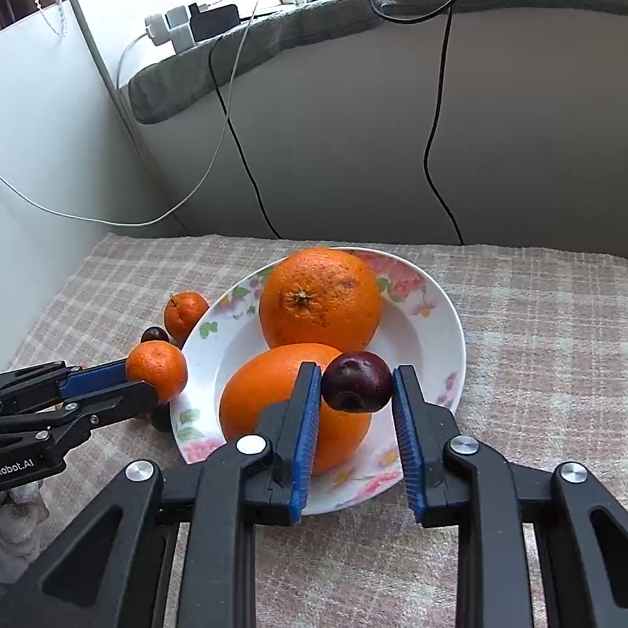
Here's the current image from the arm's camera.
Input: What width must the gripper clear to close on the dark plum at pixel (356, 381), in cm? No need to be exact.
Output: 2 cm
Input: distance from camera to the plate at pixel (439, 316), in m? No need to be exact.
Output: 0.20 m
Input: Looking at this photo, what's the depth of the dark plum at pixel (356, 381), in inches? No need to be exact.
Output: 4 in
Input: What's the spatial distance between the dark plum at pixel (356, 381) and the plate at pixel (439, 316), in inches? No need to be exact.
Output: 4 in
